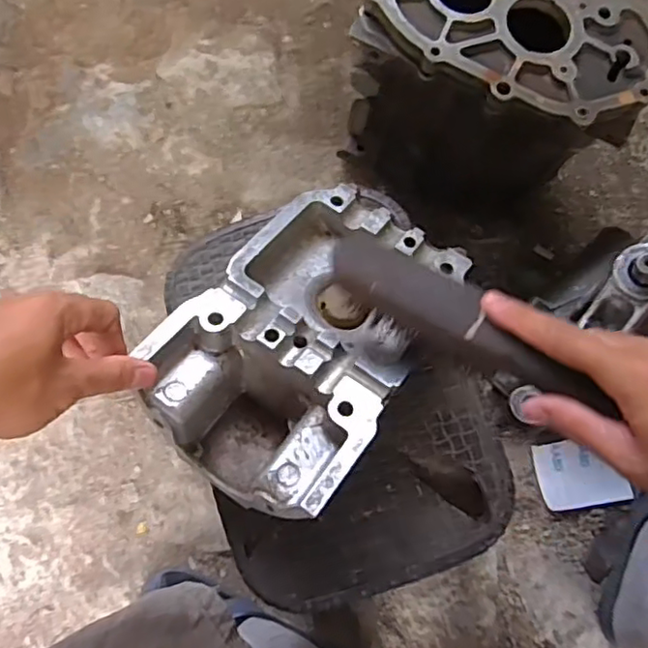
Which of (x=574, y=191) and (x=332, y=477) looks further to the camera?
(x=574, y=191)

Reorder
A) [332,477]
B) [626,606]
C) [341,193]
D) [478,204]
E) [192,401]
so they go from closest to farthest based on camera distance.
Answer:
[332,477] → [192,401] → [341,193] → [626,606] → [478,204]

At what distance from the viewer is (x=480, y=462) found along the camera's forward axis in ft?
1.409

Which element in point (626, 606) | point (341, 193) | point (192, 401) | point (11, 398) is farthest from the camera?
point (626, 606)

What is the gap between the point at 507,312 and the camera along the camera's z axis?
34.9 cm

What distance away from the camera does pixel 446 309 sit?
14.16 inches

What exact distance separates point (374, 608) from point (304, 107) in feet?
1.955

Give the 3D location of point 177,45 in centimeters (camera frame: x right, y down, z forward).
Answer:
(-19.4, -36.8, 83.8)

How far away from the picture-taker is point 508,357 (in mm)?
350

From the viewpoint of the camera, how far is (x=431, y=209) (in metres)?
0.826

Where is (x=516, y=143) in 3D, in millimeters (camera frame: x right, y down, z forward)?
(211, -197, 698)

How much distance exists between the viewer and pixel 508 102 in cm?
56.4

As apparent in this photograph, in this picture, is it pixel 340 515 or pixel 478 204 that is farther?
pixel 478 204

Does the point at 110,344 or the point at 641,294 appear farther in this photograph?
the point at 641,294

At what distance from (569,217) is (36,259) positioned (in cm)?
66.7

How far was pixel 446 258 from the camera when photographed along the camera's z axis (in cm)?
44.5

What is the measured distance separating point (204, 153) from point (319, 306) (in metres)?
0.452

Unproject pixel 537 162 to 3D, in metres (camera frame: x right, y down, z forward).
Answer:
(0.237, -0.180, 0.711)

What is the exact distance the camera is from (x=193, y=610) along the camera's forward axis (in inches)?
20.17

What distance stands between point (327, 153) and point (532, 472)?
0.449m

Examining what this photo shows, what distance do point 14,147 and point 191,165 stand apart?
0.758ft

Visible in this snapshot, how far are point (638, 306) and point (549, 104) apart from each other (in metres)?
0.198

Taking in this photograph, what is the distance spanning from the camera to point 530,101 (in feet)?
1.828
